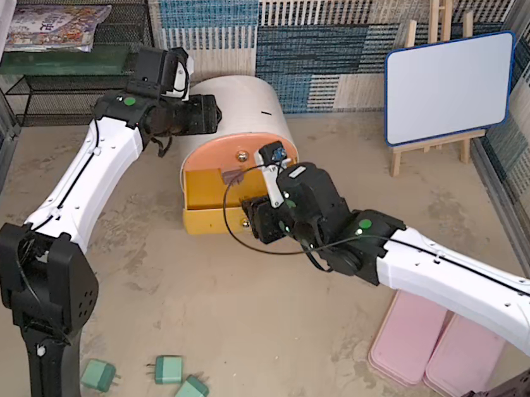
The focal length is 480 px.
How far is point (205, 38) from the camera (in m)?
1.097
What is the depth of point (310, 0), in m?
1.026
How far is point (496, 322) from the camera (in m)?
0.480
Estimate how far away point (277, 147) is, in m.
0.704
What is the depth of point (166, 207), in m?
1.065
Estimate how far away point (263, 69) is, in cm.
116.6
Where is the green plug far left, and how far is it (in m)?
(100, 375), 0.820 m
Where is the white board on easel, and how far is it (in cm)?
(443, 90), 101.7 cm
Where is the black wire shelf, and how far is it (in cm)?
(41, 88), 117.9 cm
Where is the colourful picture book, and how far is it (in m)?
(59, 28), 0.856 m
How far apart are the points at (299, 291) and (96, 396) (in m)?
0.413
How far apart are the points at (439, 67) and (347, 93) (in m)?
0.256
